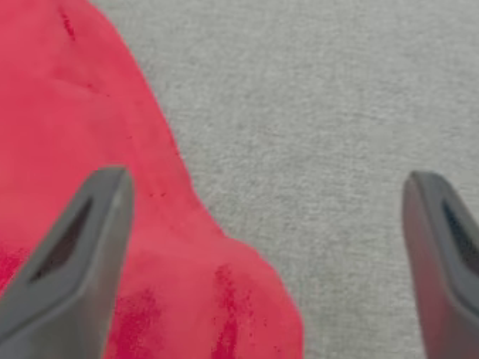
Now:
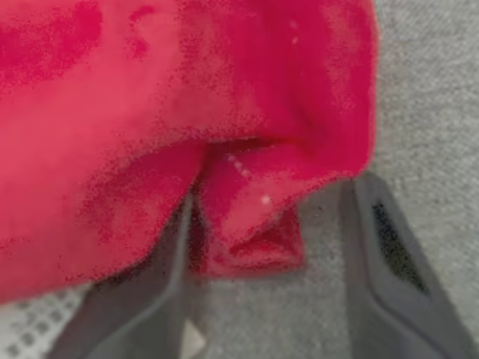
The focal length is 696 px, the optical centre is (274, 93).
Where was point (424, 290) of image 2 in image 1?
on the gripper
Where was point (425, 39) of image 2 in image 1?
out of view
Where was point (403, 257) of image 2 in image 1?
on the gripper
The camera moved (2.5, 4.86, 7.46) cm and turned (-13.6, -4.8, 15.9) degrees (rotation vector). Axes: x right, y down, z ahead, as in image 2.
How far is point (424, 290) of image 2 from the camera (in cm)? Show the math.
In image 1: it moves with the camera, so can't triangulate
Depth ≈ 7.8 cm
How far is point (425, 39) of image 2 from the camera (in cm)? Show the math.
In image 1: out of view, so can't triangulate
Depth ≈ 10.9 cm
